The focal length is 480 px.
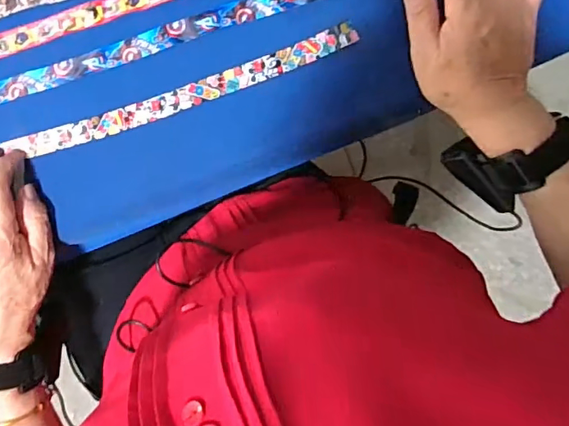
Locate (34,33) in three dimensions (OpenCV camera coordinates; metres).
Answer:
(-0.223, -0.159, 0.385)

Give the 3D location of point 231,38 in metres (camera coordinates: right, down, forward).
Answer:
(-0.047, -0.155, 0.412)

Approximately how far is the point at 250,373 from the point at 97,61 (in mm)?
293

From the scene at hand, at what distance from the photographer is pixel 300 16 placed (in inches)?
16.31

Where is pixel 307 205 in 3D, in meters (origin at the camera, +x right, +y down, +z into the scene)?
(0.019, -0.010, 0.499)

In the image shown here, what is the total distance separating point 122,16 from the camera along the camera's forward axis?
0.396 metres

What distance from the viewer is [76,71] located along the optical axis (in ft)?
1.298

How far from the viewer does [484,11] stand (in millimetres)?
390

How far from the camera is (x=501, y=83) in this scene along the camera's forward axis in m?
0.410

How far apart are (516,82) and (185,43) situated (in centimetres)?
27.2

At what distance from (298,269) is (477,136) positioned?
0.623 feet

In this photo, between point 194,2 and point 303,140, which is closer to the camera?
point 194,2

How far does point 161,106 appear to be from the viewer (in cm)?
40.8

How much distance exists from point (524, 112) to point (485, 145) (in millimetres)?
37

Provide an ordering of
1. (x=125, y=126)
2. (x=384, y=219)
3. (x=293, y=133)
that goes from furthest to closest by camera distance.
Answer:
1. (x=384, y=219)
2. (x=293, y=133)
3. (x=125, y=126)

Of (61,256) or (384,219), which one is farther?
(384,219)

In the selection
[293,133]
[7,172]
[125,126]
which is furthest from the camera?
[293,133]

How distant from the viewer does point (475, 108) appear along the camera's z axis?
0.410 metres

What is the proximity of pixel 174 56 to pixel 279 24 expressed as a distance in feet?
0.319

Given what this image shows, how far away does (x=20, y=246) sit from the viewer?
37.6 cm

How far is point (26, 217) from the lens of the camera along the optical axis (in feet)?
1.249

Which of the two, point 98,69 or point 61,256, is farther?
point 61,256

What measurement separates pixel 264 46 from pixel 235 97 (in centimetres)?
5.1
